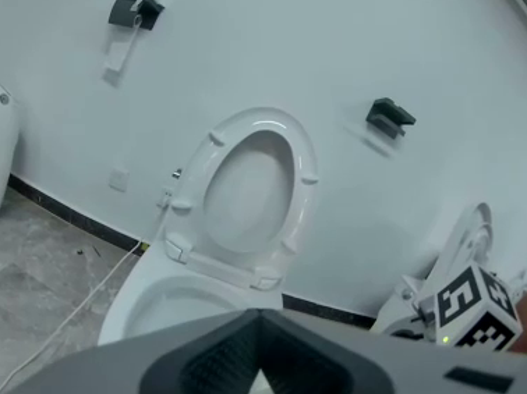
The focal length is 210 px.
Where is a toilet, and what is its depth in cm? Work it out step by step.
Pixel: (222, 252)
Endpoints: (166, 214), (283, 276)
Size in the image = √((283 − 166)² + (276 − 214)²) = 132 px
True size ≈ 34.7 cm
Distance from the camera = focal length × true size / size in the image = 210 × 34.7 / 132 = 55.2 cm
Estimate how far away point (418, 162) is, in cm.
87.8
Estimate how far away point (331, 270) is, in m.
1.029
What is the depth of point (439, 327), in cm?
14.5
